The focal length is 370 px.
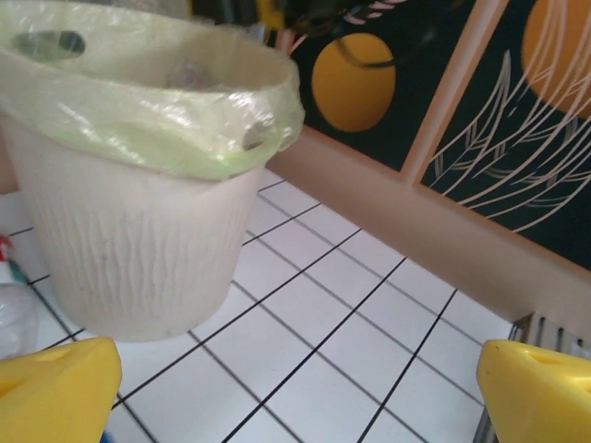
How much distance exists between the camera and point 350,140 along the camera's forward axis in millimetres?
739

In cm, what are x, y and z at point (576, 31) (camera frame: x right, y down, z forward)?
(37.5, -25.4, 48.1)

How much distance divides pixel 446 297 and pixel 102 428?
60.4 cm

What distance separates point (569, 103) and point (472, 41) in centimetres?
16.5

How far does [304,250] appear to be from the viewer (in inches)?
24.26

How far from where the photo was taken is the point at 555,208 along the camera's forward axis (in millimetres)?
562

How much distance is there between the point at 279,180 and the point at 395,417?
51.4 cm

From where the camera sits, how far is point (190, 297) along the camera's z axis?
0.40 m

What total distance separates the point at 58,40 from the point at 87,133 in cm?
22.7

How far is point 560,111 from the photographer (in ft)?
1.70

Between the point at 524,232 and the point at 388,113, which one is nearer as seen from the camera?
the point at 524,232

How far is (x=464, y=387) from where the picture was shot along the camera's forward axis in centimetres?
46.8

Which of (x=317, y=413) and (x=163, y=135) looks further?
(x=317, y=413)

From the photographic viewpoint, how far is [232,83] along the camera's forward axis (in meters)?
0.43

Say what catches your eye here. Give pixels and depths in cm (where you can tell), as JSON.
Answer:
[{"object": "bin", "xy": [138, 231], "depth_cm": 30.7}, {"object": "bottle", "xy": [10, 295]}]

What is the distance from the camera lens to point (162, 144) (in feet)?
0.82

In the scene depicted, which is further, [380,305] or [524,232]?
[524,232]

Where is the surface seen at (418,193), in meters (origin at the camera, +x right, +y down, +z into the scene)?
(0.236, -0.057, 0.688)
